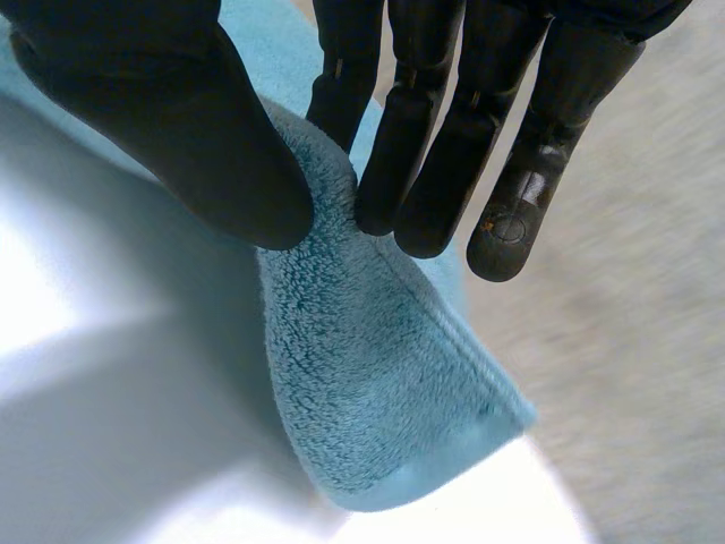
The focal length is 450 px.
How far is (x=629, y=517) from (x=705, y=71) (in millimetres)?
523

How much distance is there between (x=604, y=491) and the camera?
0.55 meters

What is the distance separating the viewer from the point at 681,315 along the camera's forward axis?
1.646ft

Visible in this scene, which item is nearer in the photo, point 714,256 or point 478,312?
point 714,256

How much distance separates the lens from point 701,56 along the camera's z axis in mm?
469

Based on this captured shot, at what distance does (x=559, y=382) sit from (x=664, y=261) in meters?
0.19

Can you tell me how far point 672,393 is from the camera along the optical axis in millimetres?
514

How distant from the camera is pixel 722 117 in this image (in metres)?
0.47

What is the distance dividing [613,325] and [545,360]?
3.57 inches

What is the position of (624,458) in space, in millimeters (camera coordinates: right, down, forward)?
(326, 233, 541)

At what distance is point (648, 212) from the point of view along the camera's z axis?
1.655 feet

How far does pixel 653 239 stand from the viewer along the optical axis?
0.51 meters

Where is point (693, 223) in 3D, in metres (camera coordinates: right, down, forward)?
(0.370, -0.049, 0.488)

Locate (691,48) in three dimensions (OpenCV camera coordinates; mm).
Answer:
(355, -235, 472)

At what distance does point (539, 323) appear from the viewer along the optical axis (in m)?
0.57

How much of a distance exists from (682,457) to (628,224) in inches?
10.99

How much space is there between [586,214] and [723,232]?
0.14m

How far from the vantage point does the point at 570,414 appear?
1.844 feet

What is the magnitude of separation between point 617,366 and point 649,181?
220 mm
